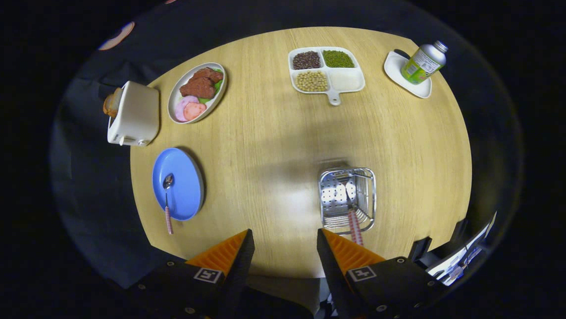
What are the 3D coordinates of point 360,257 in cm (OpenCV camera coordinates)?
(5.1, 7.3, 7.9)

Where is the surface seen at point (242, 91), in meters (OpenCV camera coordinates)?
(-0.094, -0.184, 0.341)

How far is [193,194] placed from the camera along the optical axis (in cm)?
34.6

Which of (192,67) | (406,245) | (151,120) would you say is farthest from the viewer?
(192,67)

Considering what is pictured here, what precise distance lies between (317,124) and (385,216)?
9.85 inches

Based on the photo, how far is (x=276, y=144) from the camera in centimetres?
31.5

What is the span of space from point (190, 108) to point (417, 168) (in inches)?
21.72

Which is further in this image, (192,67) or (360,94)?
(192,67)

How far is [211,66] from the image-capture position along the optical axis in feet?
1.165

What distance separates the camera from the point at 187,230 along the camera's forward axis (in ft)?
1.197

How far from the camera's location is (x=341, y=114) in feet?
0.943

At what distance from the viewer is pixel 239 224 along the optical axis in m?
0.328

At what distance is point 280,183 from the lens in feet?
1.019

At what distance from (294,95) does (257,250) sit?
402 mm

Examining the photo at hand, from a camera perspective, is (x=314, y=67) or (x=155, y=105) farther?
(x=155, y=105)

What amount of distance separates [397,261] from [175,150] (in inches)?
18.24

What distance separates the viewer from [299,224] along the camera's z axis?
0.299m

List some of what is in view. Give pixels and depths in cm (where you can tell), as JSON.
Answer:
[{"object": "metal cutlery holder", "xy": [341, 198], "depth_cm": 27.1}, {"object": "blue plate", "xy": [182, 183], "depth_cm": 35.8}, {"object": "green bottle", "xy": [424, 62]}, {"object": "spoon", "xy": [167, 200], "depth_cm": 35.8}, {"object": "white toaster", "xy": [134, 114]}]
